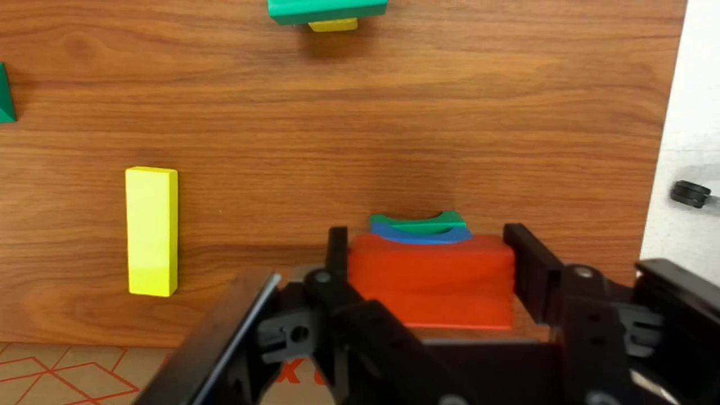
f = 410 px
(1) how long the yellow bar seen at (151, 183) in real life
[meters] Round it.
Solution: 0.09
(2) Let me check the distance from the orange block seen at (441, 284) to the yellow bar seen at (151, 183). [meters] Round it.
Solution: 0.21
